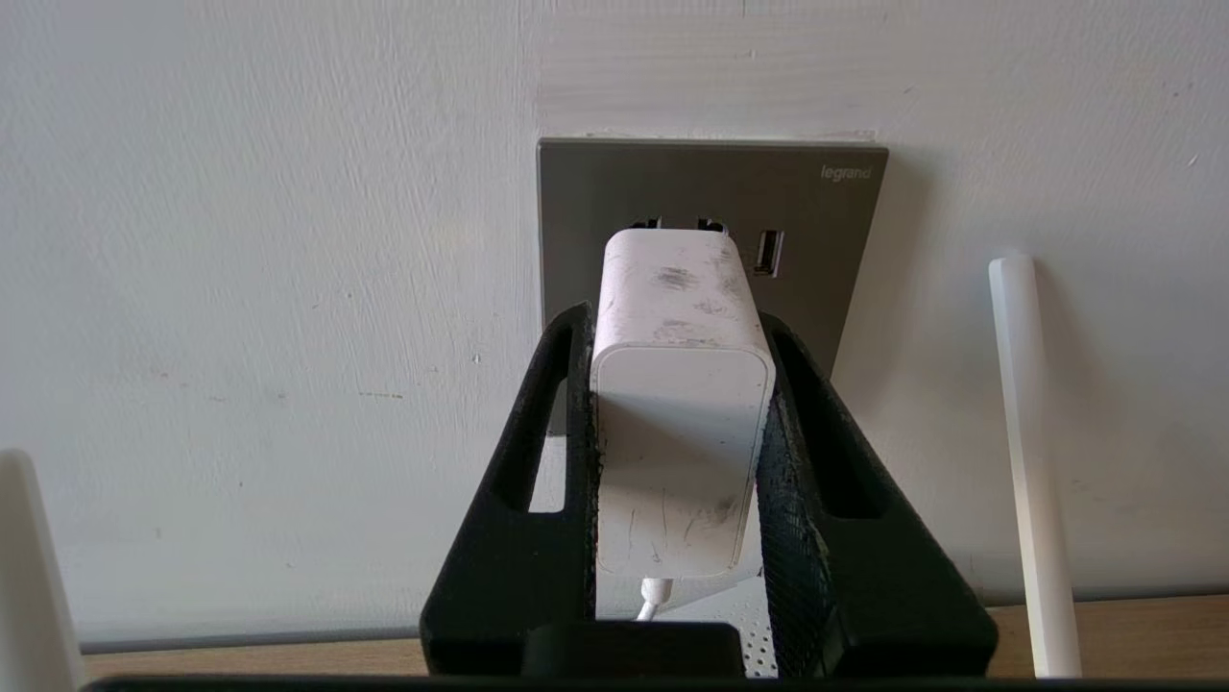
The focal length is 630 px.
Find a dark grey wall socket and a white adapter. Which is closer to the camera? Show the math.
Dark grey wall socket: pixel (710, 184), depth ~ 15.4 cm
White adapter: pixel (682, 413), depth ~ 10.3 cm
Depths: 10.3 < 15.4
Closer: white adapter
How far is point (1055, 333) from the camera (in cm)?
19.0
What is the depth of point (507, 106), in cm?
14.9
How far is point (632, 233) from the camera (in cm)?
13.5
